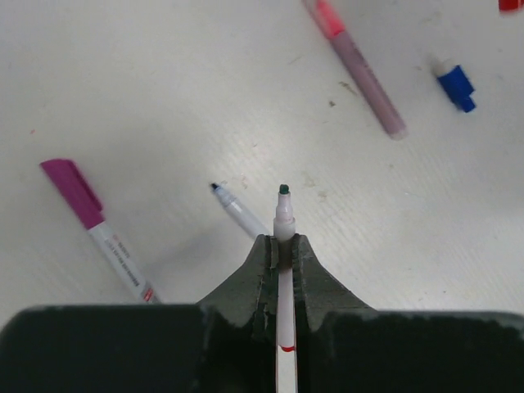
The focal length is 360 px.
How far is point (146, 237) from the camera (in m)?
0.208
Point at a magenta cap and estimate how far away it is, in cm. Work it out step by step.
Location: (60, 169)
Edges: (53, 159), (99, 223)
Span in the image = √((99 - 53)² + (223 - 159)²) = 79 px
True span ≈ 4.1 cm
Depth = focal length · true span / span in the image = 360 · 4.1 / 79 = 18.7 cm
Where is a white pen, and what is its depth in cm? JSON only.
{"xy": [244, 217], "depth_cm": 22.1}
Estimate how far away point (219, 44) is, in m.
0.213
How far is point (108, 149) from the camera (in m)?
0.200
